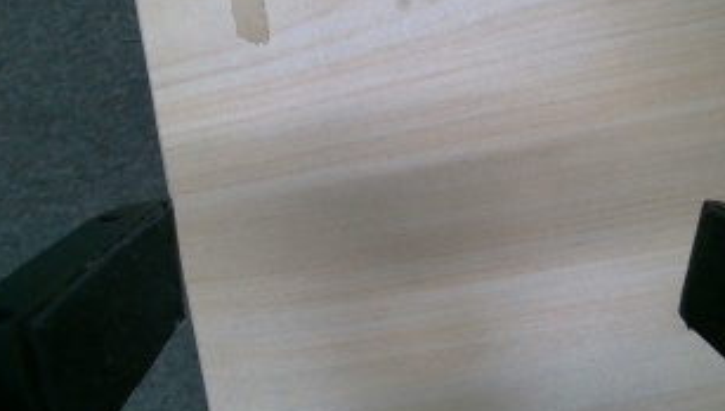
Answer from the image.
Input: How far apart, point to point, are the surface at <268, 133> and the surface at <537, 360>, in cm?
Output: 10.2
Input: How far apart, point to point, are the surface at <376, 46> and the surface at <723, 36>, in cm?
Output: 10.2
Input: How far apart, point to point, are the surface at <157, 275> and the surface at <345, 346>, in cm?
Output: 7.1
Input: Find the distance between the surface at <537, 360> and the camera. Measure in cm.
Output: 14.3
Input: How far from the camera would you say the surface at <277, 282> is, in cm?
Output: 14.9
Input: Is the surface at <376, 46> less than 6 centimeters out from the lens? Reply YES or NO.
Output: NO.
